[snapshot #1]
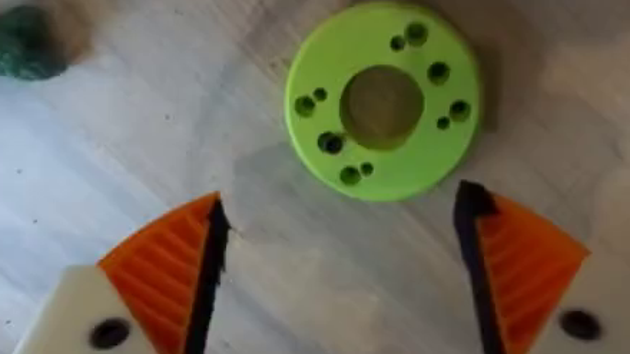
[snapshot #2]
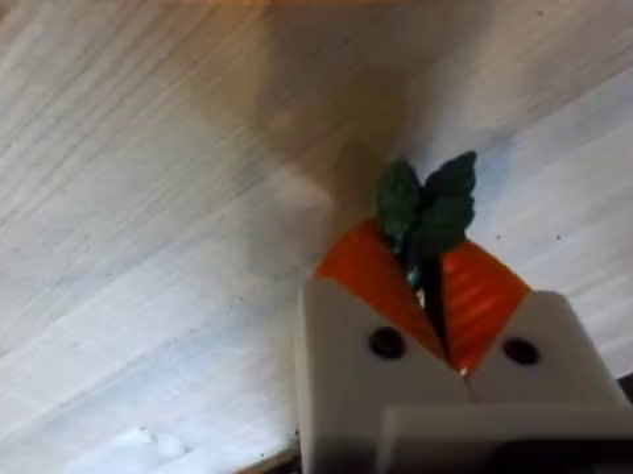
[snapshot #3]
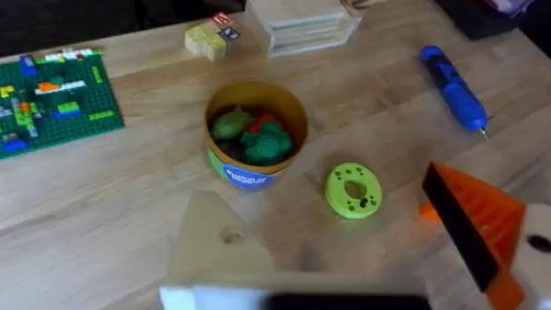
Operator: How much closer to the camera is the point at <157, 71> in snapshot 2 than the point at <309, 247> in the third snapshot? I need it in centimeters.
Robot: 30 centimetres
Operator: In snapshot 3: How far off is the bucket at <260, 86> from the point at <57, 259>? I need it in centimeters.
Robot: 33 centimetres
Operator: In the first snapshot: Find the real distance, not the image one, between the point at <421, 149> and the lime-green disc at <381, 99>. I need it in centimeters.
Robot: 3 centimetres
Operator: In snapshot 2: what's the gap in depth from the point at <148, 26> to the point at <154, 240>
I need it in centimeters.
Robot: 4 centimetres
